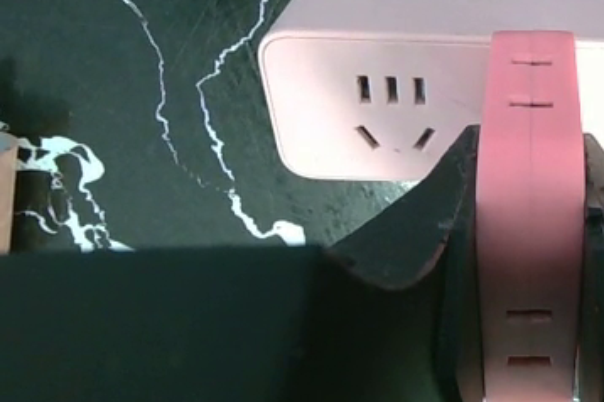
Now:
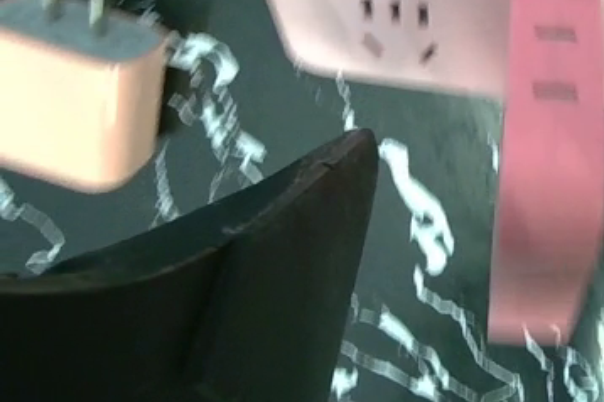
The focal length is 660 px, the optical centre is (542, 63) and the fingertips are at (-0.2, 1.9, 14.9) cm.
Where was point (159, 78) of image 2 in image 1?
[12, 185]
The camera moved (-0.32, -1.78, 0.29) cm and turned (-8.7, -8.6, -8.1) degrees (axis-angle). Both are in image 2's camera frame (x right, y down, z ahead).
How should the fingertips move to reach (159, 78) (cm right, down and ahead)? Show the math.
In image 1: (12, 185)
Lens distortion: small
With the camera's turn undone = (12, 185) rotated by (8.7, 8.6, 8.1) degrees = (158, 16)
Disparity in y = 16 - 78 = -62 px
Pixels from centre = 16 - 63 = -47 px
Depth = (focal length * move down - pixels from centre * move ahead) / disparity = (660 * (-1.78) - (-47) * 0.29) / (-62) = (-1174.8 - (-13.63)) / (-62) = -1161.17 / (-62) = 18.7 cm
Right of the camera ~ -11.0 cm
Down from the camera ~ 0.4 cm
Offset = (right, down, depth) - fingertips = (-11.0, 0.4, 18.7) - (-0.2, 1.9, 14.9) = (-10.8, -1.5, 3.8) cm
Is that point where the fingertips would close? no
